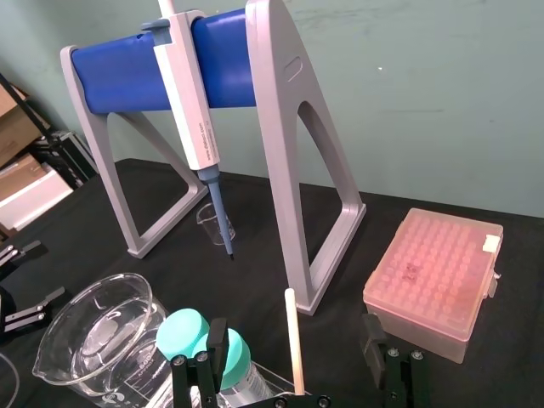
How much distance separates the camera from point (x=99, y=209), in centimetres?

I'd estimate 65.7 centimetres.

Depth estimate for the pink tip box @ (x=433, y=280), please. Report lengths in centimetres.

Close to 27.8 centimetres.

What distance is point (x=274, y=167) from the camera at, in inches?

About 10.8 inches from the camera.

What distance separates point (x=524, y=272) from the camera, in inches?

About 12.3 inches.

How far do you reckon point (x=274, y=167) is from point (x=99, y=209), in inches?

~20.4 inches

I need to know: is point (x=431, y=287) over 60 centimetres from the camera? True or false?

false

